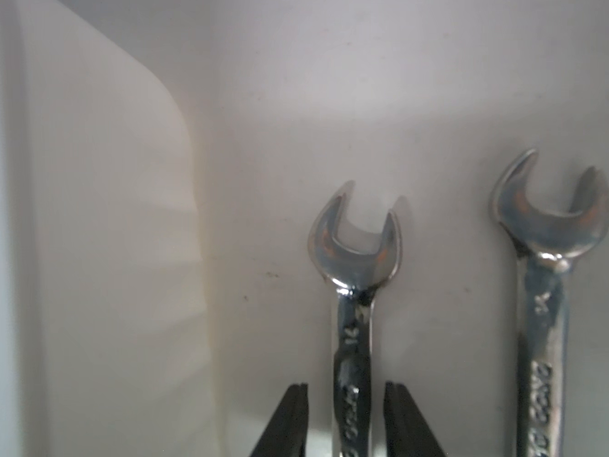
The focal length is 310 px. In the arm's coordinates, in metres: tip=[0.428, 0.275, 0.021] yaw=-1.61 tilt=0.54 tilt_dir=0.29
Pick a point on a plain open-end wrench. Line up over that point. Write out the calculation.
Plain open-end wrench: at (553, 239)
Where the gripper would land: (341, 400)
Error right in the image ≈ 0.059 m
Error up in the image ≈ 0.047 m
Image right, in the arm's axes = (cos(yaw), sin(yaw)) = (cos(-1.61), sin(-1.61)) = (-0.039, -0.999)
Image up, in the arm's axes = (-sin(yaw), cos(yaw)) = (0.999, -0.039)
Move = error right × image right + error up × image up = 0.059 × (-0.039, -0.999) + 0.047 × (0.999, -0.039) = (0.045, -0.061) m
New position = tip + move = (0.428, 0.275) + (0.045, -0.061) = (0.473, 0.214) m
Length of the move = √(0.045² + (-0.061)²) = 0.076 m
Lined up to begin with (within 0.02 m)? 0.076 ≥ 0.02, so no
